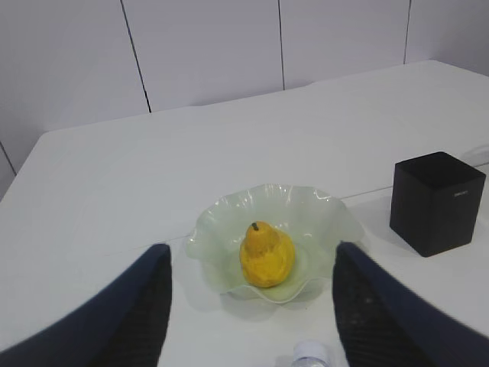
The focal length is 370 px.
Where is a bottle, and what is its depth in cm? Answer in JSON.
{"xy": [309, 352], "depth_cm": 34.1}
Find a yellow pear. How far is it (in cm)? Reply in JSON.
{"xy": [267, 254], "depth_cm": 43.4}
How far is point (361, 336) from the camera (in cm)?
9.6
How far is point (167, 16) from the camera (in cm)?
97.4
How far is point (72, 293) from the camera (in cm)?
50.0
